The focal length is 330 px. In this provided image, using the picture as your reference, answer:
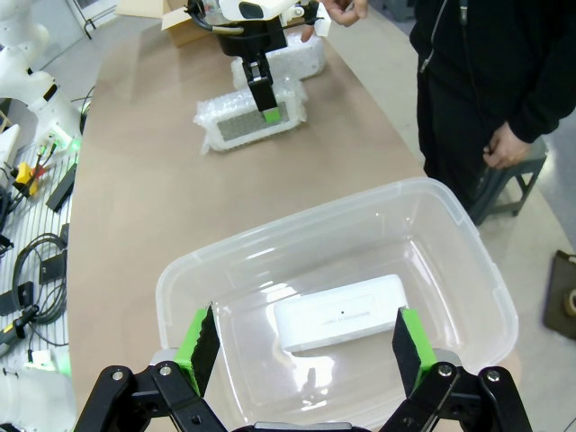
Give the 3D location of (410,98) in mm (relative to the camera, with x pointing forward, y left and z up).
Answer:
(1727, -718, 738)

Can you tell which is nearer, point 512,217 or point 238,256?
point 238,256

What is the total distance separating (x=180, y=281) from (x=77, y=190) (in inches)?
15.51

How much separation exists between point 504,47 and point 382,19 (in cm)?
229.0

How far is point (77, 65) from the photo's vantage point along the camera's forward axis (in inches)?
108.36

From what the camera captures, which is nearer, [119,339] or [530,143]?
[119,339]

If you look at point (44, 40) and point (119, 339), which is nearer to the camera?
point (119, 339)

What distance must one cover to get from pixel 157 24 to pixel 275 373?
1.04 m

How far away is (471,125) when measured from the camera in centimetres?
57.9

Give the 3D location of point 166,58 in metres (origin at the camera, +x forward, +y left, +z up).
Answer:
(0.721, 0.309, 0.425)

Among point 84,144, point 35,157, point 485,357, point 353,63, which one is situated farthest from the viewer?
point 353,63

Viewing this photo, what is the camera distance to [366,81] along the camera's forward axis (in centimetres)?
184.0

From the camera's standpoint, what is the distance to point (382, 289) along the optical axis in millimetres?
311

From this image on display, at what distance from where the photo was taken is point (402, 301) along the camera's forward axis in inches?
11.98

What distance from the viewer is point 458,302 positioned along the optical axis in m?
0.34

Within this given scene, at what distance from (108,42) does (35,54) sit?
300.8 centimetres

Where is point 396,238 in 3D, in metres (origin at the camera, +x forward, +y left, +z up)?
(0.399, -0.137, -0.017)

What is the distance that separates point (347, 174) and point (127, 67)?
691mm

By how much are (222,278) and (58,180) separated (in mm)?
749

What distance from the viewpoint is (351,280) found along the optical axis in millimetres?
392

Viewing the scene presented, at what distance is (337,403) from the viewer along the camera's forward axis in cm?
32.6

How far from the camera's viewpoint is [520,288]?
1.18 metres

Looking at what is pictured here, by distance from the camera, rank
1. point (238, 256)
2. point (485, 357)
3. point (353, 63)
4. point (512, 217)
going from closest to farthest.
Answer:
point (485, 357) < point (238, 256) < point (512, 217) < point (353, 63)
